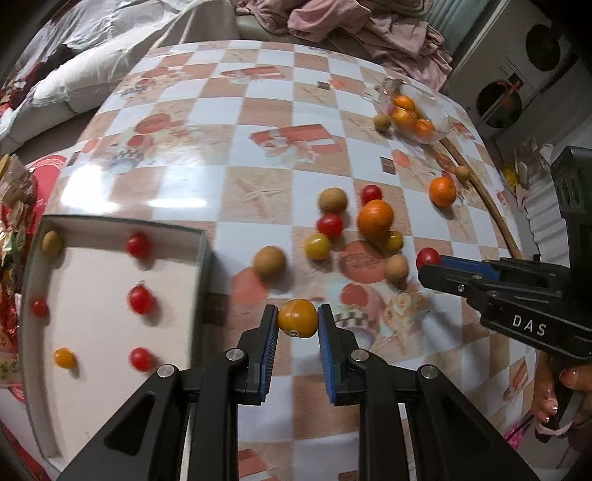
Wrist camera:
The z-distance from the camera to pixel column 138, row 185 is 18.5 centimetres.
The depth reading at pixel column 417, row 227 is 23.0 centimetres.
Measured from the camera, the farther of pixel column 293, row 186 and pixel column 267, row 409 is pixel column 293, row 186.
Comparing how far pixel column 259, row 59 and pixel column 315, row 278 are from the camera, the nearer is pixel column 315, row 278.
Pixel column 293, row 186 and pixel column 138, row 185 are 16.3 centimetres apart.
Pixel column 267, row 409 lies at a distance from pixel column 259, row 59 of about 49.0 centimetres.
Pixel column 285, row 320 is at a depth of 11.1 centimetres.
